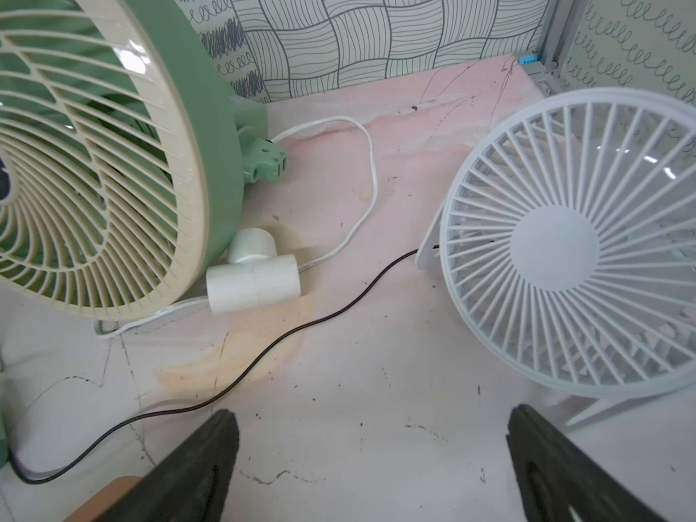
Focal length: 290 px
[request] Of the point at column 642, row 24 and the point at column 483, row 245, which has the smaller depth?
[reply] The point at column 483, row 245
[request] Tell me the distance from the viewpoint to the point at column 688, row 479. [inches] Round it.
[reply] About 6in
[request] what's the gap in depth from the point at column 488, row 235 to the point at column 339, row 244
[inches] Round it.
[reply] About 5in
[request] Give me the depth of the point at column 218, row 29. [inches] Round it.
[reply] About 15in
